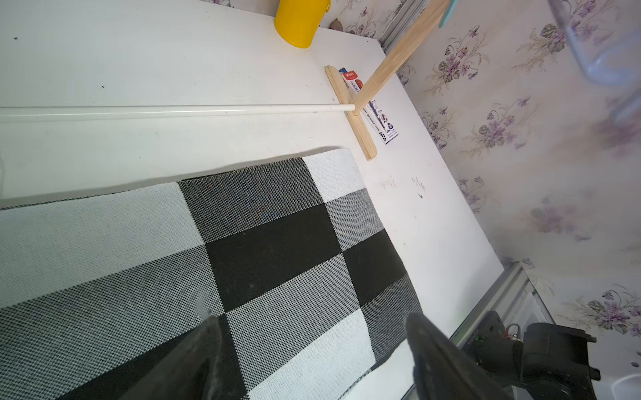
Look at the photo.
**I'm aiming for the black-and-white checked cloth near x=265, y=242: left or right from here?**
left

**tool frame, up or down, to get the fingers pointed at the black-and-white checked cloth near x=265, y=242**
down

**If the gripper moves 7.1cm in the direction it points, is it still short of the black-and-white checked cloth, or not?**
yes

